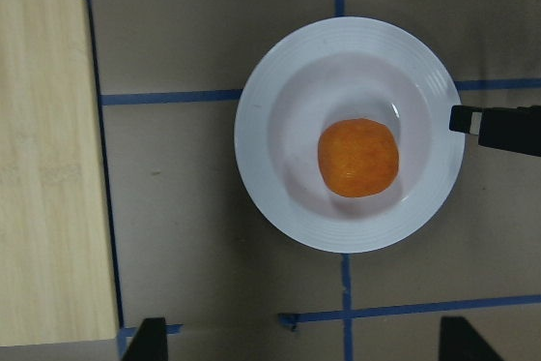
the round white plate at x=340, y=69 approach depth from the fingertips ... 286 millimeters
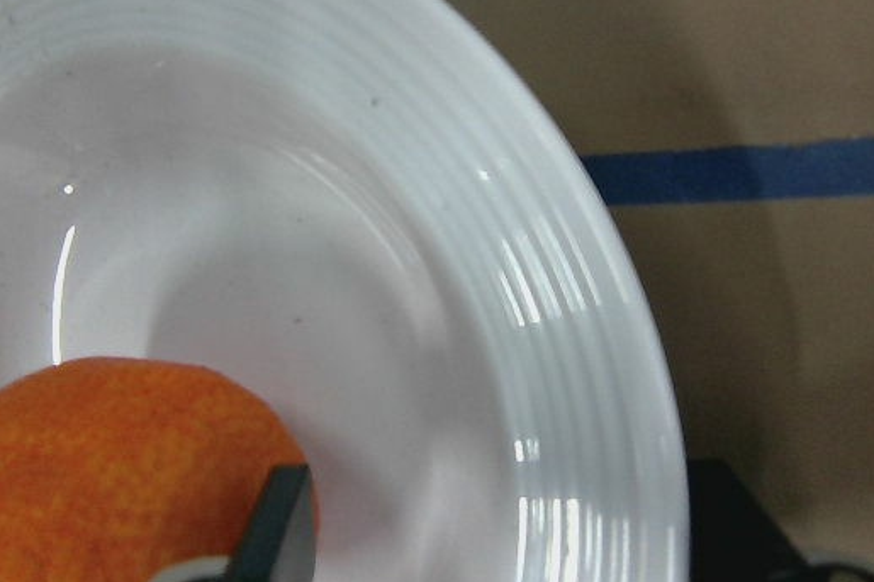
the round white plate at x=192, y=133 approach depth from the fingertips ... 18 millimeters
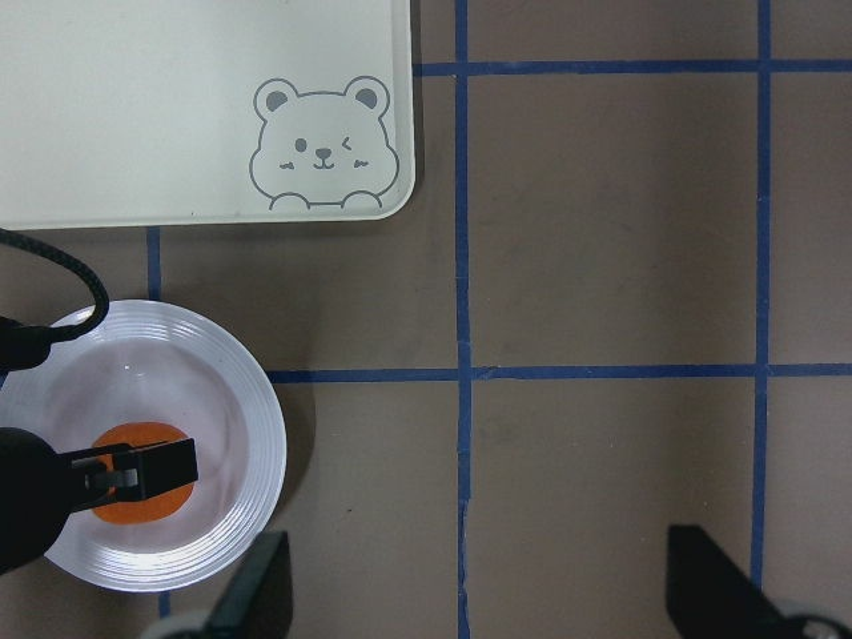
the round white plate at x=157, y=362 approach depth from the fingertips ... 319 millimeters
